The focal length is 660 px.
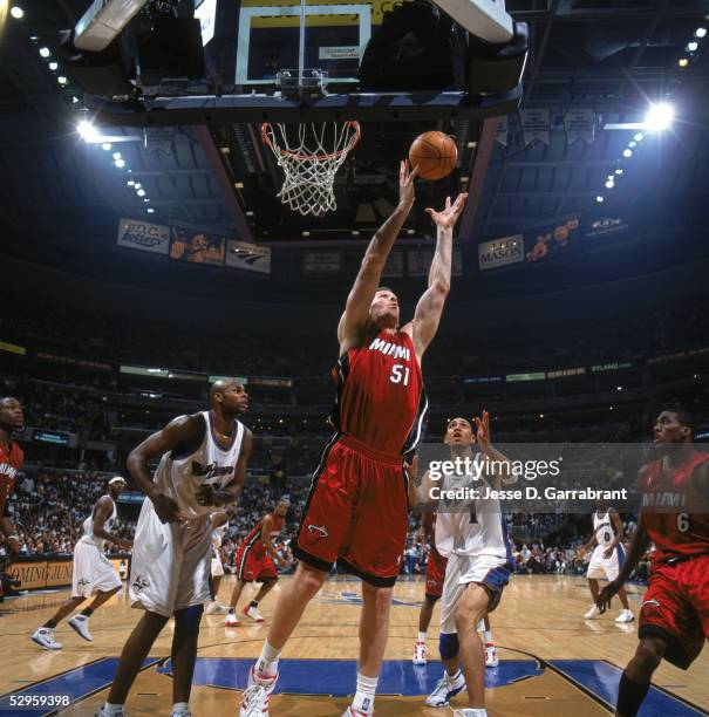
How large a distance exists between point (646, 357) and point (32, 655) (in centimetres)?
3172

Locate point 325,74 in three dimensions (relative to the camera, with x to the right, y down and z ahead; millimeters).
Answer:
(-237, -2297, 5348)

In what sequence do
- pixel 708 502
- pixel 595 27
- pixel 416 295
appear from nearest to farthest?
pixel 708 502, pixel 595 27, pixel 416 295

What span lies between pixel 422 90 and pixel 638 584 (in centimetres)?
1862

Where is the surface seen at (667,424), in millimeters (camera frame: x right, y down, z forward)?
(1834, 388, 3877)

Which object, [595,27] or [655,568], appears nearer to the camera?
[655,568]

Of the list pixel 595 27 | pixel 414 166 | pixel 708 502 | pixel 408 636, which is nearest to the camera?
pixel 708 502

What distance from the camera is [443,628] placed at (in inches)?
204

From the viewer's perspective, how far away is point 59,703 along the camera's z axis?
14.2 ft

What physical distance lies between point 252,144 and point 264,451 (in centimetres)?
2933

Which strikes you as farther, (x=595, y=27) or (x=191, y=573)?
(x=595, y=27)

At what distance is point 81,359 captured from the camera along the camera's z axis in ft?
112

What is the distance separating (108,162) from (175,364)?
1459 centimetres

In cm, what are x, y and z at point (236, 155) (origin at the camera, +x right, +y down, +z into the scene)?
(-165, -283, 920)

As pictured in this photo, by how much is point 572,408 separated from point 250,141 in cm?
2874

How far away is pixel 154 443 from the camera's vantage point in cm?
400

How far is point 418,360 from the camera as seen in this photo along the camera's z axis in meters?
3.95

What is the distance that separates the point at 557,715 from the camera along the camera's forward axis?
14.2ft

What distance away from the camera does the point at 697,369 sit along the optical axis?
99.6 ft

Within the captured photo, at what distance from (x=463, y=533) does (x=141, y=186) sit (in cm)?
2322

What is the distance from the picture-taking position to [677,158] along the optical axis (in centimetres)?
2502

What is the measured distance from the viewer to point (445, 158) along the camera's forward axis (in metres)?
4.55
